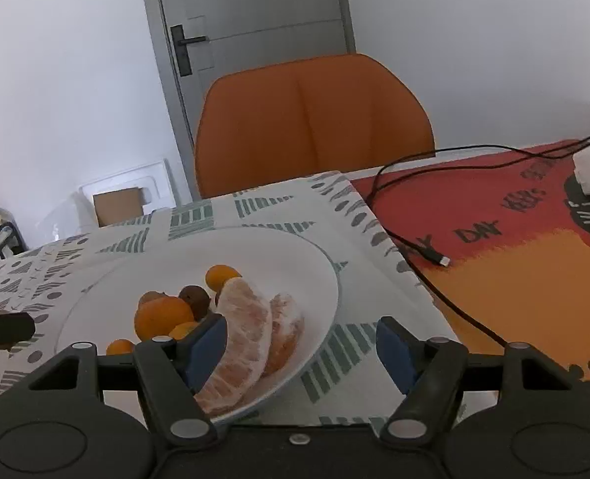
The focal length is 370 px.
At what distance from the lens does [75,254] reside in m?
0.425

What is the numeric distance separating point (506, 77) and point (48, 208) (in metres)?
1.946

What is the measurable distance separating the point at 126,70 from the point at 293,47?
749mm

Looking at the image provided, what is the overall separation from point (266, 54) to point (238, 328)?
5.049 ft

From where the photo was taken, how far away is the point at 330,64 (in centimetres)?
72.8

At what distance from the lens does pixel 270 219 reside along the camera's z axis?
0.407 meters

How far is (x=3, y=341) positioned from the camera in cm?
14.5

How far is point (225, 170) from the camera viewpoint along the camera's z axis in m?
0.668

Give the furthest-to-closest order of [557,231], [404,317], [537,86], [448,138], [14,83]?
[14,83]
[448,138]
[537,86]
[557,231]
[404,317]

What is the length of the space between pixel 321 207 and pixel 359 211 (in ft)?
0.200

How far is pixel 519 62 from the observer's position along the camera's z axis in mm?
642

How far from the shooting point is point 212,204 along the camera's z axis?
1.583ft

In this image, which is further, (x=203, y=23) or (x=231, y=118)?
(x=203, y=23)

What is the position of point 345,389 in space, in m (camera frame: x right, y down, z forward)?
(0.029, 0.087, 0.202)

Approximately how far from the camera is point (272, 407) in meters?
0.200

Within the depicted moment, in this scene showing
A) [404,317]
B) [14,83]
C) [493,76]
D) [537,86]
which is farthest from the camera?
[14,83]

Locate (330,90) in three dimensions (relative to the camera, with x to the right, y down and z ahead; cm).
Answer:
(7.4, -30.8, 72.5)

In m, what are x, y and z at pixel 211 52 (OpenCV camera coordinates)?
(-0.363, -0.802, 1.428)

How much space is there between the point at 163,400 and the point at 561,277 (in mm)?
303

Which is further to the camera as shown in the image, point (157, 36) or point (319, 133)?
point (157, 36)

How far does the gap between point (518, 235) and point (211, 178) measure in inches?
20.32

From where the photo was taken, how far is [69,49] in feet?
4.203

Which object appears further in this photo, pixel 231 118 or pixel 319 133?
pixel 319 133
